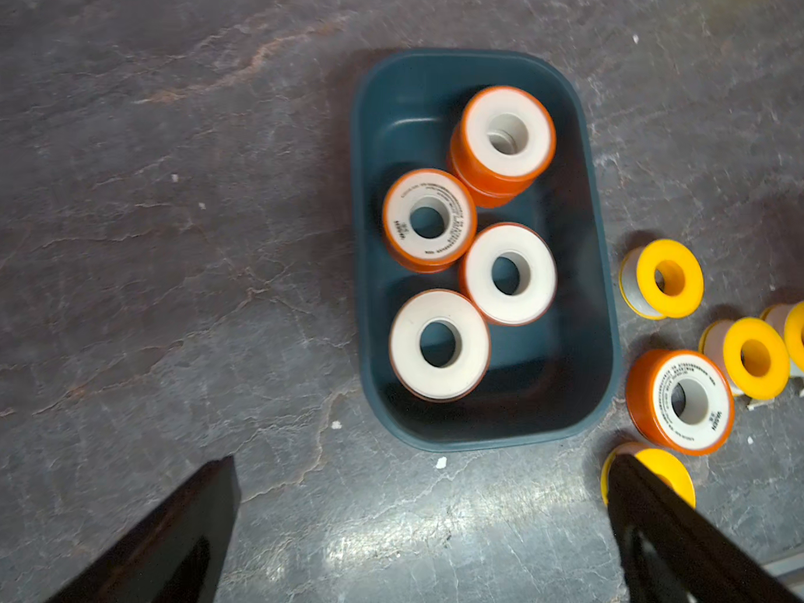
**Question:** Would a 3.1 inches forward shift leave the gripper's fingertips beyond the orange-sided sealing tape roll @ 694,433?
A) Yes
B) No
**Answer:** B

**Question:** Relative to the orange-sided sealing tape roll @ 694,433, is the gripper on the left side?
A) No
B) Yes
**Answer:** B

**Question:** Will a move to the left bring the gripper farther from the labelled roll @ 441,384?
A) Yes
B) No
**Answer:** A

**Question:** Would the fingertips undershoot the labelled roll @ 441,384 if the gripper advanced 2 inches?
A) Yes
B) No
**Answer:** A

